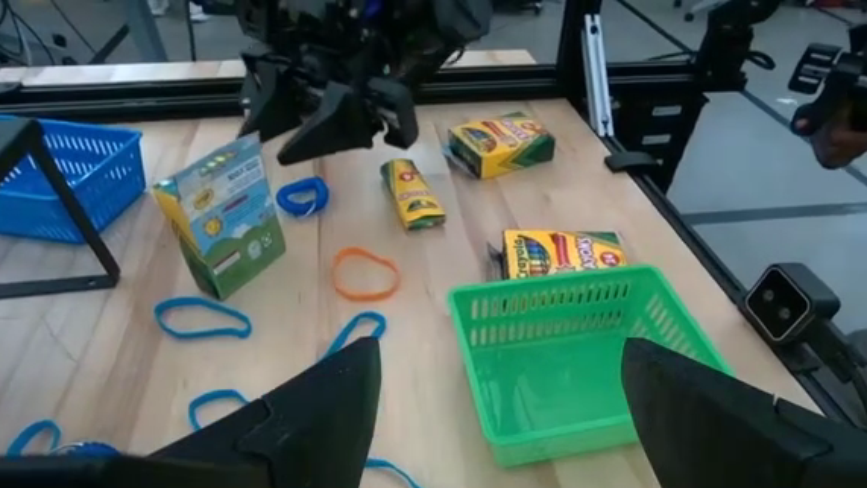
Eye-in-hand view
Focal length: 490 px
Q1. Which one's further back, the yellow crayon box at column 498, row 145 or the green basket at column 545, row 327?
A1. yellow crayon box

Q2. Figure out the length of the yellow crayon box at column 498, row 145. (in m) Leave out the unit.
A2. 0.112

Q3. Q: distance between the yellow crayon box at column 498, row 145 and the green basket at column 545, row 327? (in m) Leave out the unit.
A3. 0.246

